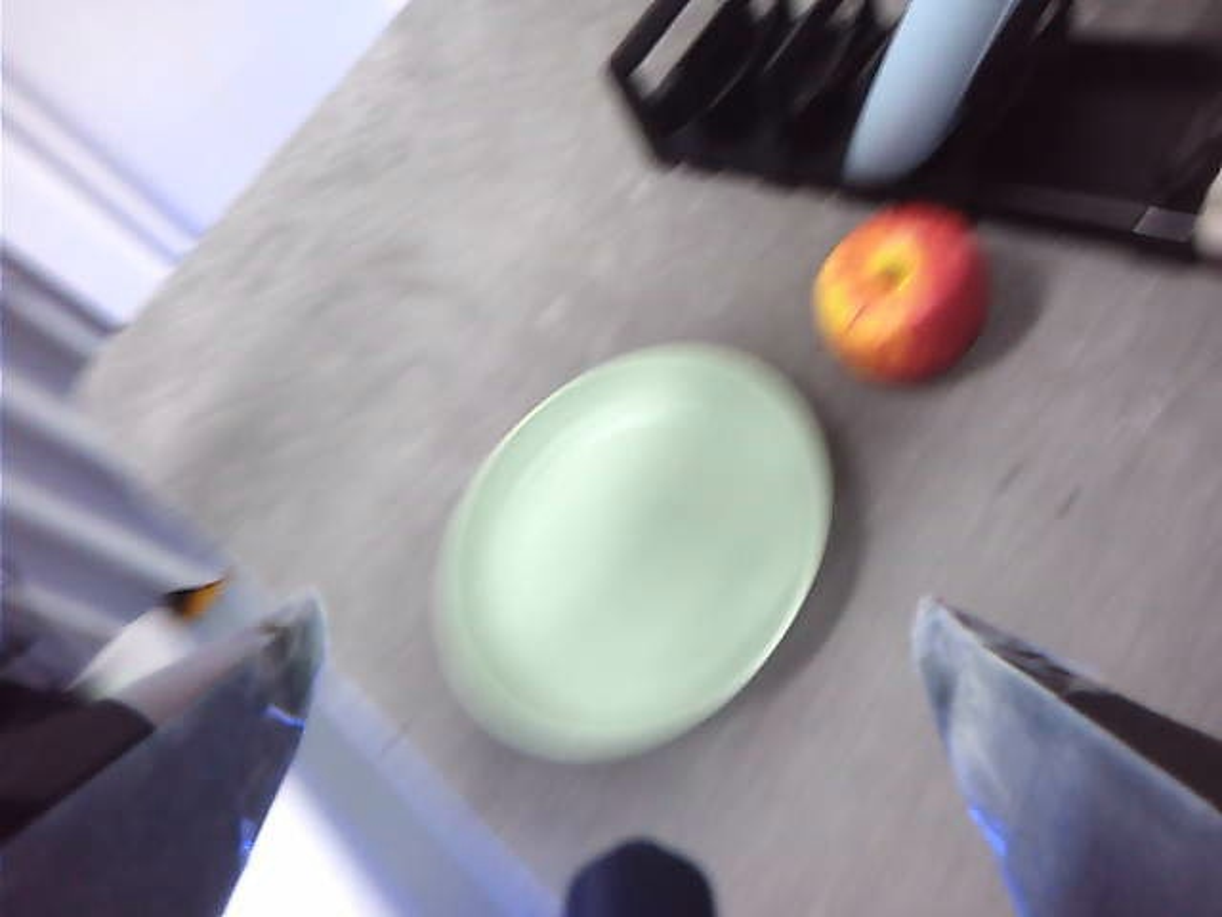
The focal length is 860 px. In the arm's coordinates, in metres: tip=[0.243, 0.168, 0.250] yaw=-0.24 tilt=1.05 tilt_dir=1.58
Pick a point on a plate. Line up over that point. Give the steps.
Plate: at (640, 545)
Going straight down, the gripper lands at: (871, 889)
Gap right in the picture ~ -0.088 m
Gap up in the picture ~ 0.158 m
Picture right, in the arm's axes = (cos(yaw), sin(yaw)) = (cos(-0.24), sin(-0.24)) = (0.971, -0.238)
Picture up, in the arm's axes = (-sin(yaw), cos(yaw)) = (0.238, 0.971)
Move = gap right * picture right + gap up * picture up = -0.088 * (0.971, -0.238) + 0.158 * (0.238, 0.971) = (-0.048, 0.174) m
New position = tip + move = (0.243, 0.168) + (-0.048, 0.174) = (0.195, 0.342) m
Distance to move = sqrt((-0.048)**2 + 0.174**2) = 0.180 m
Lined up already (within 0.02 m)? 0.180 >= 0.02, so no
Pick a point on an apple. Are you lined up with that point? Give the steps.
Apple: at (902, 291)
Going straight down, the gripper lands at: (871, 889)
Gap right in the picture ~ 0.057 m
Gap up in the picture ~ 0.213 m
Picture right, in the arm's axes = (cos(yaw), sin(yaw)) = (cos(-0.24), sin(-0.24)) = (0.971, -0.238)
Picture up, in the arm's axes = (-sin(yaw), cos(yaw)) = (0.238, 0.971)
Move = gap right * picture right + gap up * picture up = 0.057 * (0.971, -0.238) + 0.213 * (0.238, 0.971) = (0.106, 0.193) m
New position = tip + move = (0.243, 0.168) + (0.106, 0.193) = (0.349, 0.361) m
Distance to move = sqrt(0.106**2 + 0.193**2) = 0.220 m
Lined up (within 0.02 m)? 0.220 >= 0.02, so no
